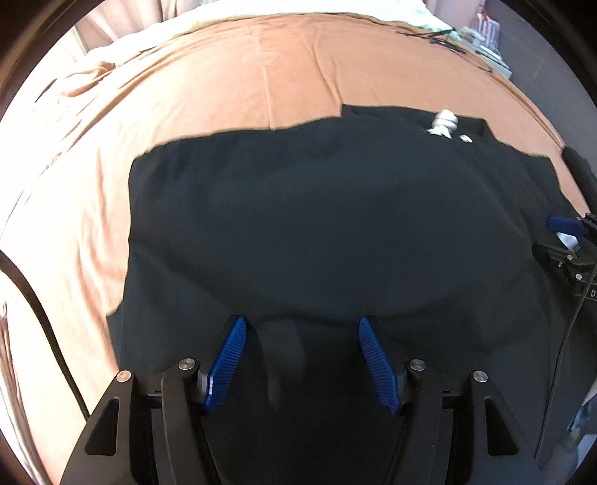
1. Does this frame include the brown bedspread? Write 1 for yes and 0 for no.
1
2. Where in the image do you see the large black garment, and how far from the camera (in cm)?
<317, 223>, 13 cm
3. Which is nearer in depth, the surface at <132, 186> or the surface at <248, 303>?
the surface at <248, 303>
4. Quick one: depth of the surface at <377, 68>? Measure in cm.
22 cm
